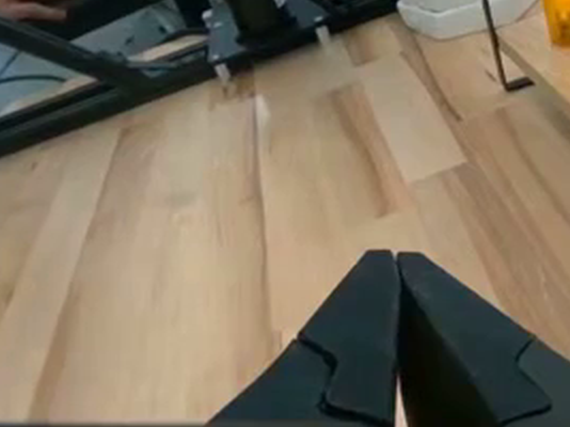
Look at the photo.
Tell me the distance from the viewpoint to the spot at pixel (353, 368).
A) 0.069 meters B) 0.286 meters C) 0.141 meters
A
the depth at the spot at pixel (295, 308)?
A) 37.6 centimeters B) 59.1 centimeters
A
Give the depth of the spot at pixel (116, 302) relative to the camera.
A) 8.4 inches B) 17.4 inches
B
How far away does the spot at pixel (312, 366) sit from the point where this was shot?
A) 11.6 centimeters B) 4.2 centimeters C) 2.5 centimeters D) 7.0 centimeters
D
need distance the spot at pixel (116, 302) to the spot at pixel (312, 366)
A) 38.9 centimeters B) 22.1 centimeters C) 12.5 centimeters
A
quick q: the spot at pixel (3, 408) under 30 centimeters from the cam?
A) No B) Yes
A
